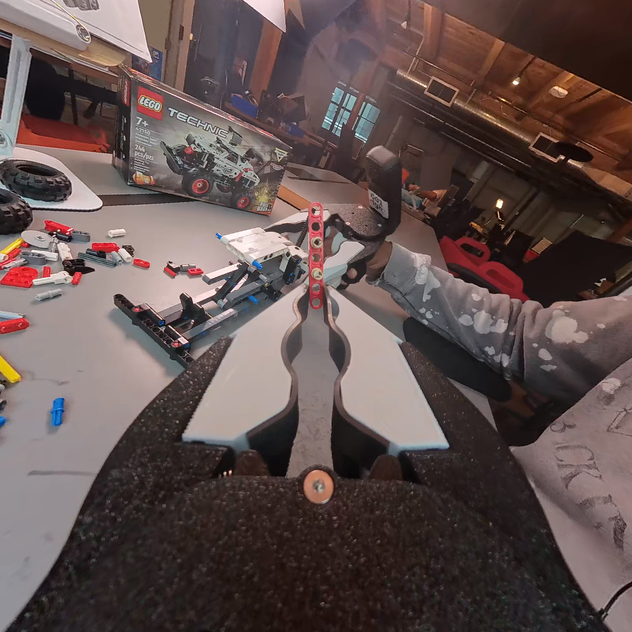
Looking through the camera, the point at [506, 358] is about 397 millimeters away.
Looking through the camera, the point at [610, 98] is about 4085 millimeters away.
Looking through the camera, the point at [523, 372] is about 386 millimeters away.
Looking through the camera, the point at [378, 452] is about 65 millimeters away.
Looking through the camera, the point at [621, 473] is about 205 millimeters away.
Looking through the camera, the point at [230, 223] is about 480 millimeters away.
